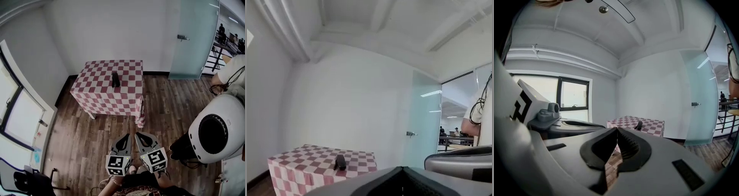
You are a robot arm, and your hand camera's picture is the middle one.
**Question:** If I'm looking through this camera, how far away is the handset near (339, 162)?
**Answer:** ~0.60m

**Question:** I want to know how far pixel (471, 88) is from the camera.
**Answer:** ~1.56m

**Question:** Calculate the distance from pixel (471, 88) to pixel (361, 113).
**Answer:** ~2.68m

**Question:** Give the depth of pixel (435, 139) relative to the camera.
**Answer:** ~1.63m

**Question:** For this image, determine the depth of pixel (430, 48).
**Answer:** ~2.38m

